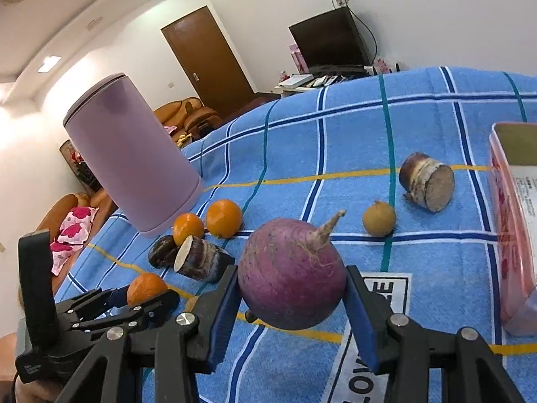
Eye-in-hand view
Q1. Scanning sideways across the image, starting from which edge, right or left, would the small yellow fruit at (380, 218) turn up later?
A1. Left

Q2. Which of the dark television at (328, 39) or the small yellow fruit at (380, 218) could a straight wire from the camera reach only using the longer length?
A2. The dark television

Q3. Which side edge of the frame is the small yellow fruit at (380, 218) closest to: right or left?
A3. Right

